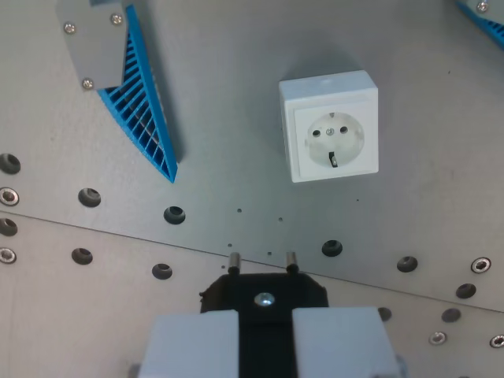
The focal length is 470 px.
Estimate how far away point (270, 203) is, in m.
0.399
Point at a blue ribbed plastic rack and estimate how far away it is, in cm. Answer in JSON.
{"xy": [134, 104], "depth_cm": 33.5}
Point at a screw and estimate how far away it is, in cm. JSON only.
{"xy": [116, 19], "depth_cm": 29.5}
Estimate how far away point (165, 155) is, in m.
0.345
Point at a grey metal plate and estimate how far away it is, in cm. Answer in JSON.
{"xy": [431, 206], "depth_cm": 40.1}
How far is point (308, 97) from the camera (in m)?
0.313
